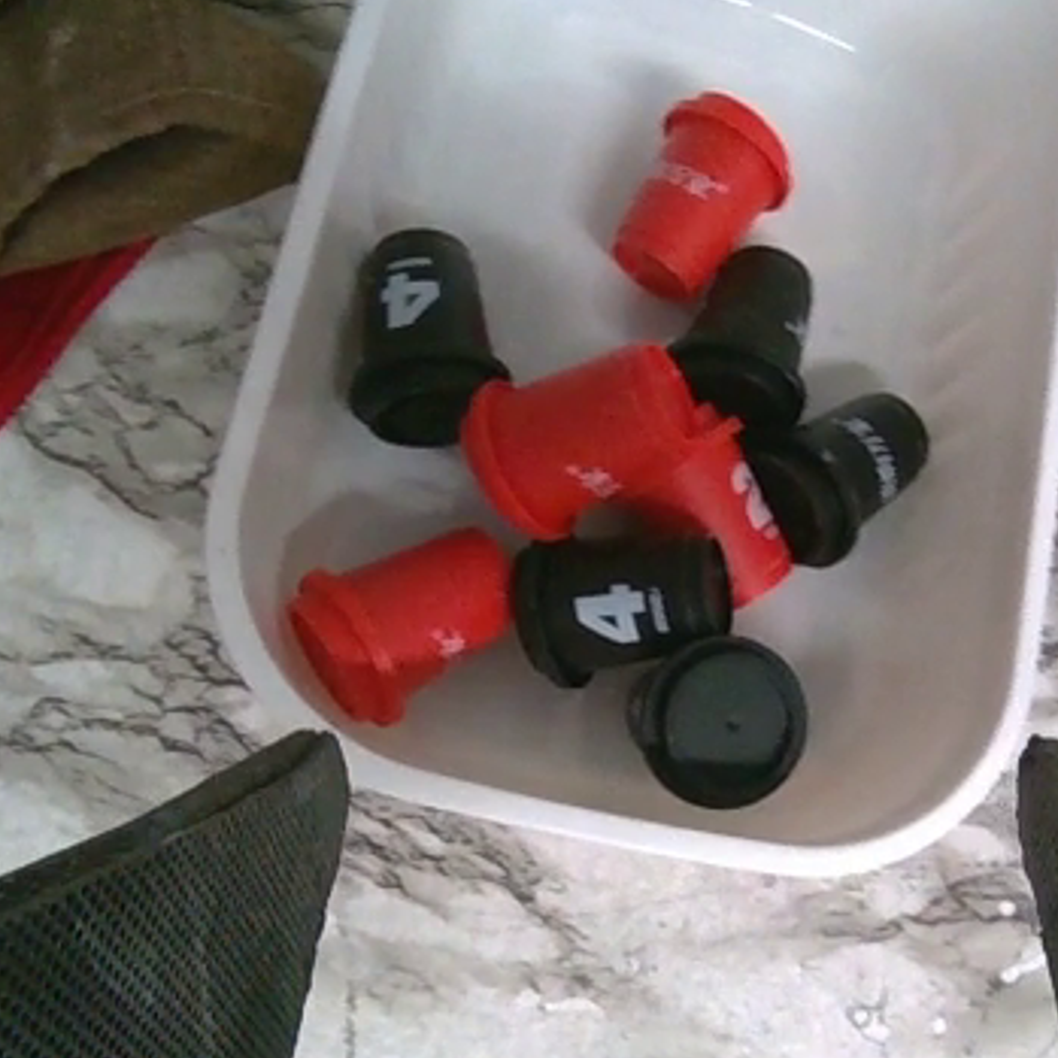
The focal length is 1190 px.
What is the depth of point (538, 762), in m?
0.276
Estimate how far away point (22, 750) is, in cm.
25.1
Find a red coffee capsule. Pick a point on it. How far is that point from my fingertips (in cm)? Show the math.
Where the fingertips would meet: pixel (640, 760), depth ≈ 15.0 cm
Red coffee capsule: pixel (723, 171), depth ≈ 28.3 cm
Ahead = object depth − fingertip depth = 28.3 − 15.0 = 13.3 cm
Right of the fingertips ≈ 1.4 cm
Down from the fingertips ≈ -12.4 cm
Straight-line distance = √(ahead² + right² + down²) = √(13.3² + 1.4² + (-12.4)²) = 18.2 cm
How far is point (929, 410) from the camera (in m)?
0.306
